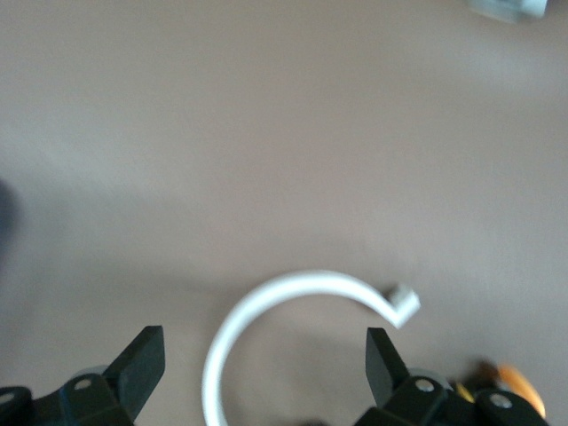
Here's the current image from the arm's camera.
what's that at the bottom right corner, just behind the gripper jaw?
something orange and rounded, partly hidden

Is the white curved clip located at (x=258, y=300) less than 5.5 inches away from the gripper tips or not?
yes

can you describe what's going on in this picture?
a robot gripper with two black fingers is over a plain greyish-beige surface, with a white curved hook-like piece between and beyond them. something orange is partly hidden at the lower right, a pale object pokes in at the top right, and there's a dark blurry shape at the left edge. the whole shot is a bit blurry.

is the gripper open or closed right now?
it's open, with a wide gap between the two jaws.

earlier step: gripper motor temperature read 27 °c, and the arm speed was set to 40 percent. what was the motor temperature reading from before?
the gripper motor was at 27 °c.

